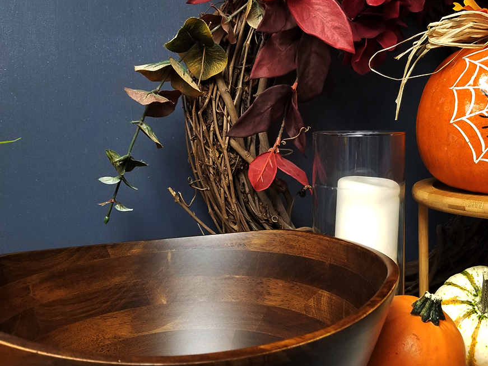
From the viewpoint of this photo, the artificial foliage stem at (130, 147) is 35 inches away.
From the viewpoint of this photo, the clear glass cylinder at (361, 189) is 35 inches away.
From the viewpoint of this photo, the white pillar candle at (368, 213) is 35 inches away.
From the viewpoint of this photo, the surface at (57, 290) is 31 inches away.
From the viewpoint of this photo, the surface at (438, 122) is 36 inches away.
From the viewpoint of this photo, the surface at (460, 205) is 34 inches away.
